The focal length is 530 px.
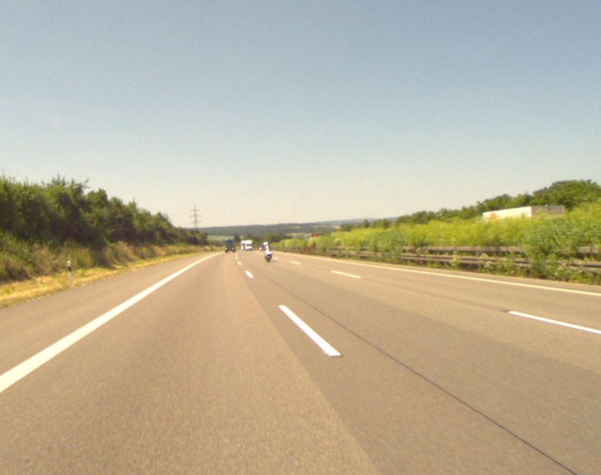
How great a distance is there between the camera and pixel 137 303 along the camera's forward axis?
15.1 metres

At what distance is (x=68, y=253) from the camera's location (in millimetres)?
32000

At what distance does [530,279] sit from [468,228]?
6.29 metres

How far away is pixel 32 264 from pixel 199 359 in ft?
72.2

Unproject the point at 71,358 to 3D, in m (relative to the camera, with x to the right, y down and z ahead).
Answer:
(-3.58, 1.86, 7.63)

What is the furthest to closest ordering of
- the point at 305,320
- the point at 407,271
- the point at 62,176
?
the point at 62,176 → the point at 407,271 → the point at 305,320

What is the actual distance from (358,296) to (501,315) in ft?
16.5

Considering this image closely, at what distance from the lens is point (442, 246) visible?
27544mm

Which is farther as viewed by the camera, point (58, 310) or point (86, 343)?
point (58, 310)

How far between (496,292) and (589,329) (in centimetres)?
686

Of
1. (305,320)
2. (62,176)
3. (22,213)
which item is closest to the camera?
(305,320)

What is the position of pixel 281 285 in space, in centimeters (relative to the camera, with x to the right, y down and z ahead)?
(-94, 188, 2064)

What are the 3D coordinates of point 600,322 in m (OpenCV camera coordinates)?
(5.54, 1.64, 11.11)

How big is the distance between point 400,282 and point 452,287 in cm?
306

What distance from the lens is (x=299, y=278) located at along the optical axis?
2448cm

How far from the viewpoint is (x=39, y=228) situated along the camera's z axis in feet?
110

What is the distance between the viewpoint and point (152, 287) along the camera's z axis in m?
20.5

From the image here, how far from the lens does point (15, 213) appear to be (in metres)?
28.9

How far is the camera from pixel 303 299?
1533cm

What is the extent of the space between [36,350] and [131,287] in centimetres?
1305

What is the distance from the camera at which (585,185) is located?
60386 mm

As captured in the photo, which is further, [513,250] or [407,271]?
[407,271]

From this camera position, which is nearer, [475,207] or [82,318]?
[82,318]
